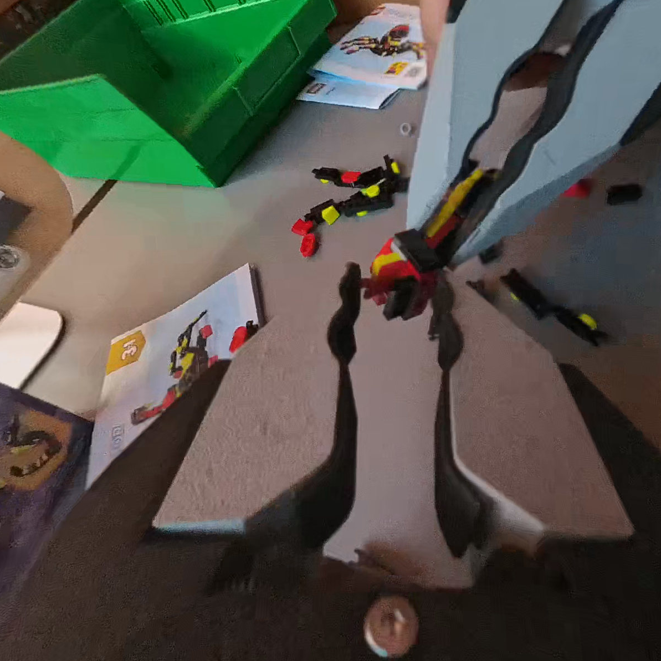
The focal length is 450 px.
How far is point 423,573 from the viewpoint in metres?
0.15

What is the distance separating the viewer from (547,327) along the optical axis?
0.17 m

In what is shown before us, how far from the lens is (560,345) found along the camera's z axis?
16.8 cm

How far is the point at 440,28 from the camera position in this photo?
0.514 ft

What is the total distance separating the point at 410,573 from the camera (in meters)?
0.15

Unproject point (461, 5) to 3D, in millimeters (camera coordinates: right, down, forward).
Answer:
(38, -92, 118)

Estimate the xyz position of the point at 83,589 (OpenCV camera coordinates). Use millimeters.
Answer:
(-30, 33, 63)

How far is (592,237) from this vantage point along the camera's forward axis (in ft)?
0.61

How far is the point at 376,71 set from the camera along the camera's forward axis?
349mm

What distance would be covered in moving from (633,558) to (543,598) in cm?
1.7

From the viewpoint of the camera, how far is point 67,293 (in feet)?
1.25

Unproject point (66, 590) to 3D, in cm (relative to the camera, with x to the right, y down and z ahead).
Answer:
(-3.2, 3.3, 6.4)

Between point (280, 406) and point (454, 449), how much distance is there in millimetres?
33

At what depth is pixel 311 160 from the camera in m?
0.33

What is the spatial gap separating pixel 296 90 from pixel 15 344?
29.8 cm
